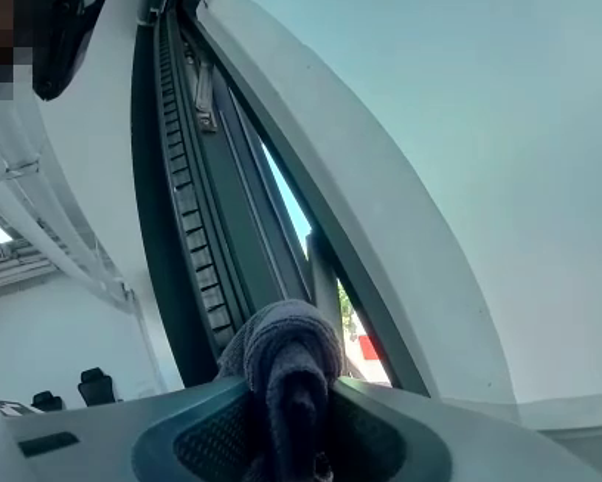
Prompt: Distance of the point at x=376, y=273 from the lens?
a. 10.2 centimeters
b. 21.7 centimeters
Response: b

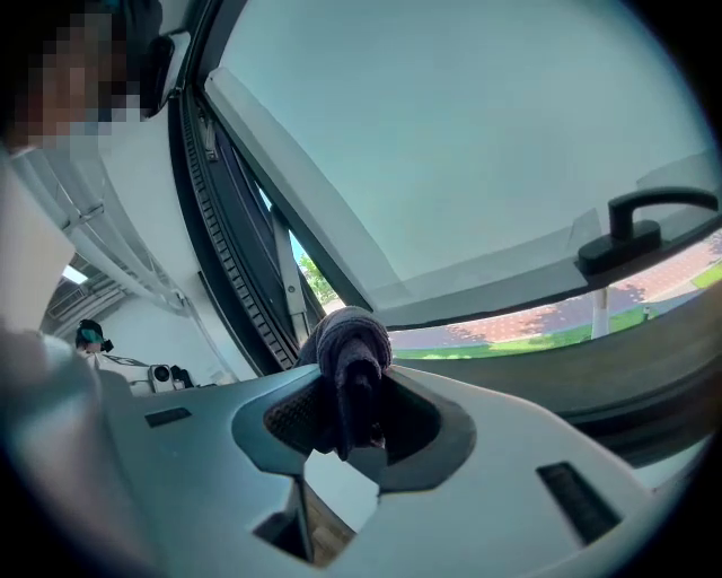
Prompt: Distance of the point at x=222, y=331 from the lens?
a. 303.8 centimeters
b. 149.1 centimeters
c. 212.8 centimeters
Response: c

